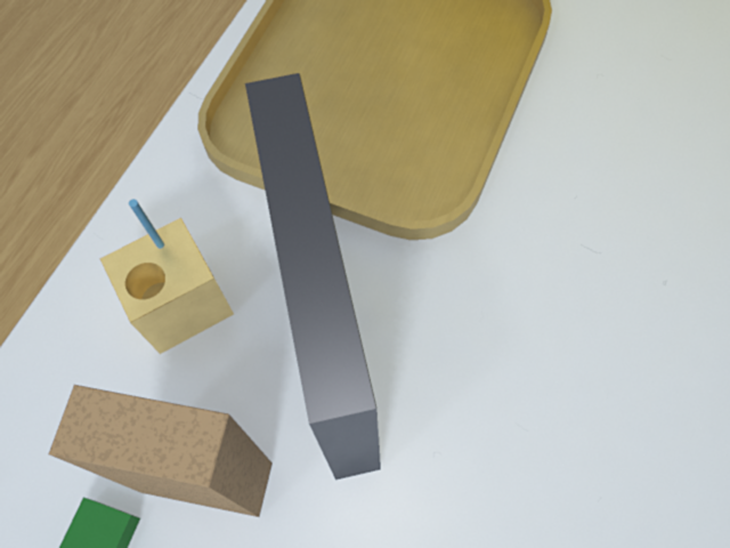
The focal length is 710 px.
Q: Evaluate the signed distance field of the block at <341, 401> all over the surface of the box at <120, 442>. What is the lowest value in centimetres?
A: around 4 cm
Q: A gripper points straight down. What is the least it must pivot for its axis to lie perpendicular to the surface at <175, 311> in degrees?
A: around 90°
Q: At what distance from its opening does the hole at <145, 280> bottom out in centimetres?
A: around 4 cm
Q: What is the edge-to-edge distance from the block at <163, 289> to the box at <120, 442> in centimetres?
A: around 7 cm
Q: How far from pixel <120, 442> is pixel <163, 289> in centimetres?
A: around 15 cm
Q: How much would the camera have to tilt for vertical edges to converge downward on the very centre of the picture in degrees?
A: around 24°
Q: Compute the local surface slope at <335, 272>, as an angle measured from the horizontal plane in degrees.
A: around 0°
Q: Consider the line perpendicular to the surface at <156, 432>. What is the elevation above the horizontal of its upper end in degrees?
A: around 90°
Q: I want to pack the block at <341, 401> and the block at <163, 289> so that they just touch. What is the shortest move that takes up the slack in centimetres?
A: around 5 cm
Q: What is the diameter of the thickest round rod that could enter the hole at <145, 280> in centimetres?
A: around 3 cm
